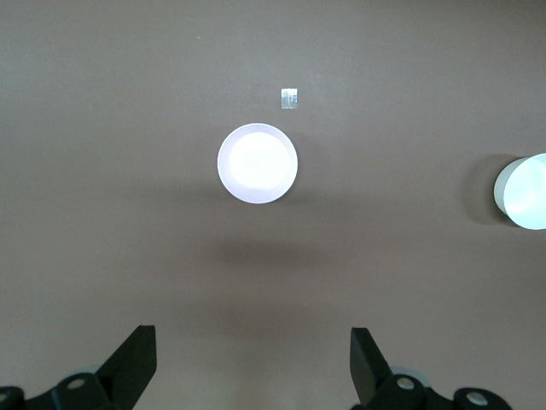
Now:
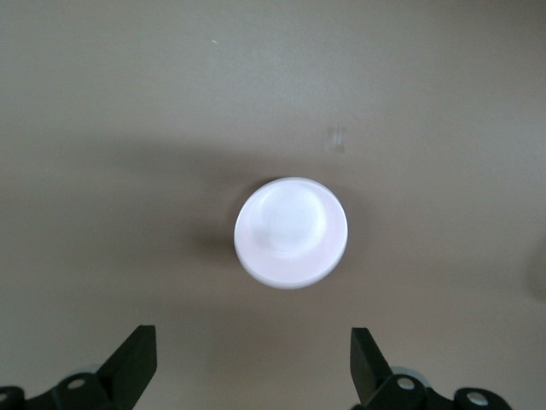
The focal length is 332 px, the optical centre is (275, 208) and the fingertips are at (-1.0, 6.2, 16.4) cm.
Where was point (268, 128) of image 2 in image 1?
[238, 93]
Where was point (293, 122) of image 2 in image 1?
[256, 87]
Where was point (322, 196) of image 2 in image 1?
[277, 136]
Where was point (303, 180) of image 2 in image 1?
[263, 126]
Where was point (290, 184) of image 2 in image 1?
[254, 130]
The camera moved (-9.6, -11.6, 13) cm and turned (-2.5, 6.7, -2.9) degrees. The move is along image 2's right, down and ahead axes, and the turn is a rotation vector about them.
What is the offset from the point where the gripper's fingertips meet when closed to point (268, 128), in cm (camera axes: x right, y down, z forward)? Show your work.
Same point in image 1: (238, 93)
Lens distortion: small
With the camera's turn undone = (238, 93) rotated by (2.5, -6.7, 2.9) degrees = (204, 71)
Parallax in x = 204 - 268 = -64 px
Pixels from centre = 204 - 275 = -71 px
Depth = (focal length × move right - pixels from centre × move ahead) / parallax = (332 × (-9.6) - (-71) × 13) / (-64) = (-3187.2 - (-923)) / (-64) = -2264.2 / (-64) = 35.4 cm
Right of the camera = (x - centre x) × depth / focal length = (268 - 275) × 35.4 / 332 = -0.7 cm
Down from the camera = (y - centre y) × depth / focal length = (128 - 208) × 35.4 / 332 = -8.5 cm
Offset = (right, down, depth) - fingertips = (-0.7, -8.5, 35.4) - (-1.0, 6.2, 16.4) = (0.3, -14.7, 19.0) cm
Between the fingers? no
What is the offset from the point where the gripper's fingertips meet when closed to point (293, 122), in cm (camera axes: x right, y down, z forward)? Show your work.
Same point in image 1: (256, 87)
Lens distortion: small
With the camera's turn undone = (256, 87) rotated by (2.5, -6.7, 2.9) degrees = (223, 67)
Parallax in x = 223 - 293 = -70 px
Pixels from centre = 223 - 275 = -52 px
Depth = (focal length × move right - pixels from centre × move ahead) / parallax = (332 × (-9.6) - (-52) × 13) / (-70) = (-3187.2 - (-676)) / (-70) = -2511.2 / (-70) = 35.9 cm
Right of the camera = (x - centre x) × depth / focal length = (293 - 275) × 35.9 / 332 = 1.9 cm
Down from the camera = (y - centre y) × depth / focal length = (122 - 208) × 35.9 / 332 = -9.3 cm
Offset = (right, down, depth) - fingertips = (1.9, -9.3, 35.9) - (-1.0, 6.2, 16.4) = (2.9, -15.5, 19.5) cm
Between the fingers? no
